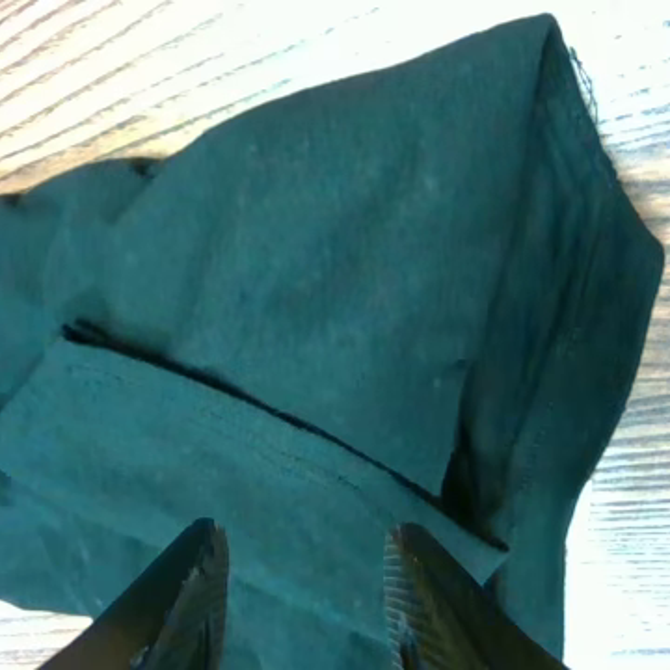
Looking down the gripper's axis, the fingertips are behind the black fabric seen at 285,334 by 3.6 inches.
